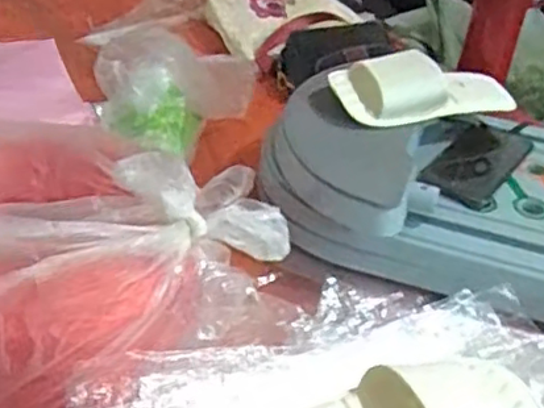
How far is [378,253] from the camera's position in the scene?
721 millimetres

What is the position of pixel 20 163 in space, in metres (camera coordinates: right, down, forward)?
(-0.219, -0.035, 0.627)

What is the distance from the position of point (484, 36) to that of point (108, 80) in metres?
0.466

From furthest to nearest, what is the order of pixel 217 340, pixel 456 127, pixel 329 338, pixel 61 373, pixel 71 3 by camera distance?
pixel 71 3 → pixel 456 127 → pixel 329 338 → pixel 217 340 → pixel 61 373

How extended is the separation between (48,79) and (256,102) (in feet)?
0.925

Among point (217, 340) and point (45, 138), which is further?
point (45, 138)

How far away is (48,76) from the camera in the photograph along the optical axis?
90.7cm

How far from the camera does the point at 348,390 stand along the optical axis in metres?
0.599

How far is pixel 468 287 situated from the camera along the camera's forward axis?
2.256 ft

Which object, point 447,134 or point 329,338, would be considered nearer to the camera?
point 329,338

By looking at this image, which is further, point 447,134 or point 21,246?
point 447,134

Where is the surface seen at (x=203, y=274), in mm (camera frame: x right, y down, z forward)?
(-53, 55, 566)

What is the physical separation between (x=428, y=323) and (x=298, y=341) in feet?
0.402

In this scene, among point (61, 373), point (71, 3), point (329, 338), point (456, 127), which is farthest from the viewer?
point (71, 3)

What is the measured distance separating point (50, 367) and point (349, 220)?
0.324 m

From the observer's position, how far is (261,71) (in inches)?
41.37

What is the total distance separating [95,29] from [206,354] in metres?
0.731

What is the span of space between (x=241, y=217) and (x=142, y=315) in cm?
11.6

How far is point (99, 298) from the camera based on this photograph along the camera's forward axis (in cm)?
53.2

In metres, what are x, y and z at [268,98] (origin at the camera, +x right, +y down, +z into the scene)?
(-0.006, -0.151, 1.034)

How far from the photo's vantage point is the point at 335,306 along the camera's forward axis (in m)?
0.681

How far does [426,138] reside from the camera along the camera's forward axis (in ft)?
2.778

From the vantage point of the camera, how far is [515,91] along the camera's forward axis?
1.455 metres
